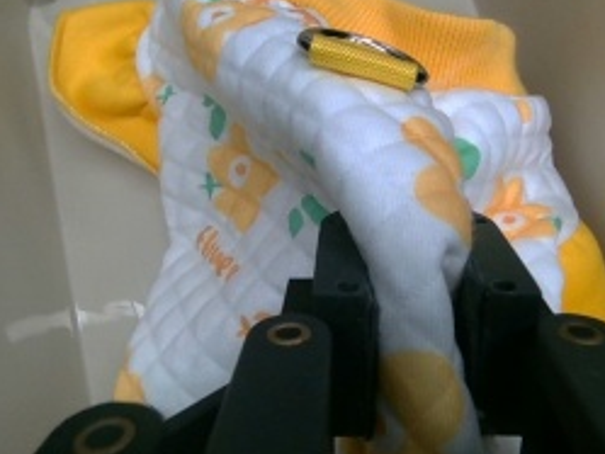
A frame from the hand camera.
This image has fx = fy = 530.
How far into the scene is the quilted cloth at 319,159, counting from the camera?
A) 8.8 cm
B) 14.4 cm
A) 8.8 cm
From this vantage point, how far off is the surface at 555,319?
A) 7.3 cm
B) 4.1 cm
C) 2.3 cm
A) 7.3 cm
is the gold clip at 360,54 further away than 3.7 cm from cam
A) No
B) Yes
B) Yes
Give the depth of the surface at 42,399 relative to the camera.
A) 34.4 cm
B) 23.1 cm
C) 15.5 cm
C) 15.5 cm
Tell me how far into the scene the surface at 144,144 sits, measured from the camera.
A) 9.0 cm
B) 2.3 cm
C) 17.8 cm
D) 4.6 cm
C) 17.8 cm
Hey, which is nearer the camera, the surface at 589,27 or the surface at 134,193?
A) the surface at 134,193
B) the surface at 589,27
B) the surface at 589,27
